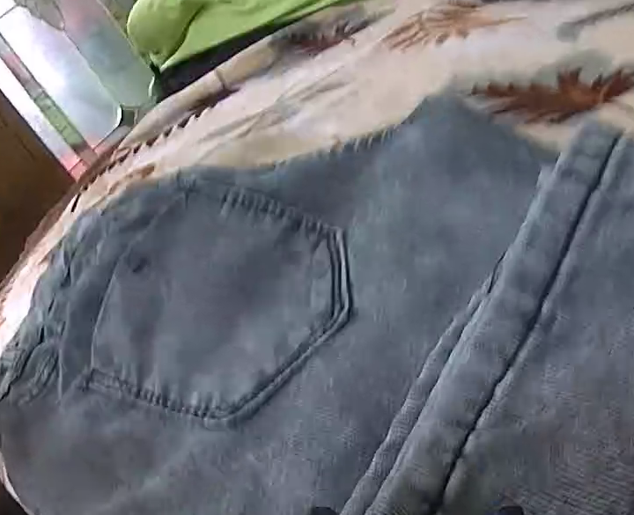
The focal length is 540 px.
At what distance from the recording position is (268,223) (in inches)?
9.92

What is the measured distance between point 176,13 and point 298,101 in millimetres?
354

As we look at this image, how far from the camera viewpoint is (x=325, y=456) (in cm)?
15.7

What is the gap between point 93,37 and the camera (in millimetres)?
1030

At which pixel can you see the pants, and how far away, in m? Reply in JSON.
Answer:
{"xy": [489, 331], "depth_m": 0.139}

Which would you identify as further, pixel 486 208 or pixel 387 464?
pixel 486 208

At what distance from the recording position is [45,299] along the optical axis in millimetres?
305

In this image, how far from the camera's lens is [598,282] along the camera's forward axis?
13.5 centimetres

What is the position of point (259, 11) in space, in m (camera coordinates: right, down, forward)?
(-0.084, -0.319, 0.647)

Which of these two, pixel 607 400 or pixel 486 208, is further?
pixel 486 208

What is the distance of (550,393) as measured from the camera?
0.123m

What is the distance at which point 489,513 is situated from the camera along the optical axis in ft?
0.364

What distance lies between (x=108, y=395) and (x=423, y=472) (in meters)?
0.157

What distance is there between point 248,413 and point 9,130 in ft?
3.273

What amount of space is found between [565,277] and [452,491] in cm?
6.7

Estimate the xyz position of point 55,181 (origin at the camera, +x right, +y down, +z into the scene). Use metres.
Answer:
(-0.529, -0.175, 1.003)

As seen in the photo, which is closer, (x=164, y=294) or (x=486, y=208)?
(x=486, y=208)

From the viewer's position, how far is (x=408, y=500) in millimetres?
121
